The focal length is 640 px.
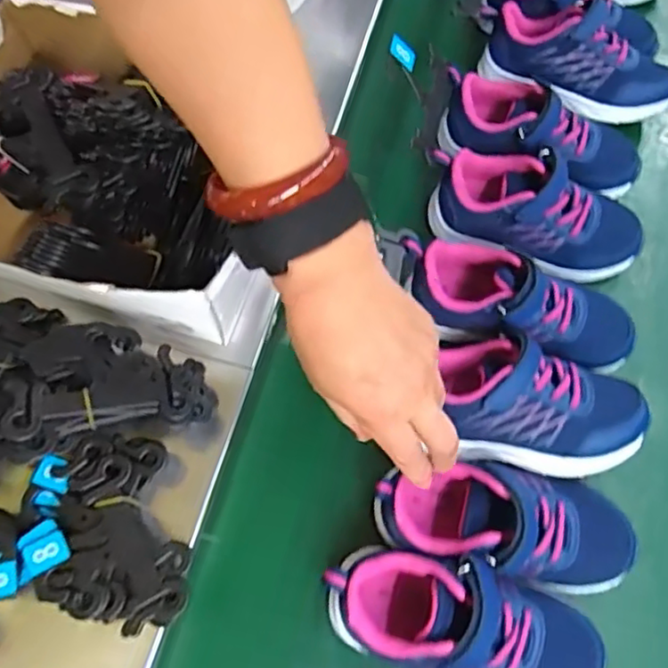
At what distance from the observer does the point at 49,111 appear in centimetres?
46.6

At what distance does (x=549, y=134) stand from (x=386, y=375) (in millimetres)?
282

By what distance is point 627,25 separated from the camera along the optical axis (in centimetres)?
55.4

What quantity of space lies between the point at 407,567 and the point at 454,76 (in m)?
0.37

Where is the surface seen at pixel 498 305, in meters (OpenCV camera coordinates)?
(0.113, -0.020, 0.427)

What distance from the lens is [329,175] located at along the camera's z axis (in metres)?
0.30

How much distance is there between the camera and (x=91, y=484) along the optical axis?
410 mm

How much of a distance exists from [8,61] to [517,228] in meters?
0.40

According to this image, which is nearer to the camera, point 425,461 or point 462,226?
point 425,461

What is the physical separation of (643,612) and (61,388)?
775mm

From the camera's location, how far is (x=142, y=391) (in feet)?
1.38

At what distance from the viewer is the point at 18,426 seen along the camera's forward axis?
1.289ft

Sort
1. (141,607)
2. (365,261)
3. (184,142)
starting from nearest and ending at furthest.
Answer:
1. (365,261)
2. (141,607)
3. (184,142)

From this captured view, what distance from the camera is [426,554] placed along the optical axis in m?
0.39

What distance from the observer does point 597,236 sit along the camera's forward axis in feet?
1.57

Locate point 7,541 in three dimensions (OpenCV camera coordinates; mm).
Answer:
(-189, 122, 405)

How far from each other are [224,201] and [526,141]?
0.28 m

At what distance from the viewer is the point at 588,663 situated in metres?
0.37

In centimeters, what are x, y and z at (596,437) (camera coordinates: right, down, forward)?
(17.4, 6.8, 40.6)

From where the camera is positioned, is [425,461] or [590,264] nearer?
[425,461]

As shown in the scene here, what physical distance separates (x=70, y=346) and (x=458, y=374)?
10.02 inches

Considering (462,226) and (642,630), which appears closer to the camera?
(462,226)

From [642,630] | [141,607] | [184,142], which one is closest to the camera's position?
[141,607]
